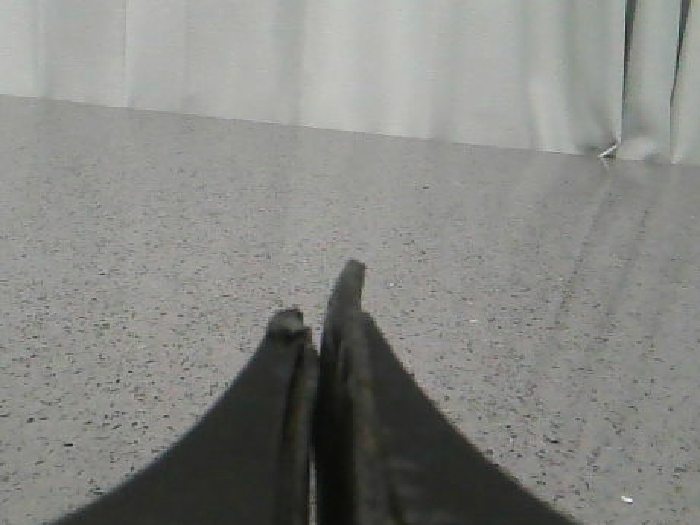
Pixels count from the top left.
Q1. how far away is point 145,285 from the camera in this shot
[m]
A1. I'd estimate 0.393 m.

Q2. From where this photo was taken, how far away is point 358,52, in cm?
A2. 75.7 cm or so.

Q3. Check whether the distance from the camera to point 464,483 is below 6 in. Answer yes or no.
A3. yes

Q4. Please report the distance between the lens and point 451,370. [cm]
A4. About 34.7 cm from the camera.

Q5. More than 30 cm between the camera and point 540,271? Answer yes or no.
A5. yes

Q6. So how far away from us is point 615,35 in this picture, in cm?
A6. Close to 73.9 cm.

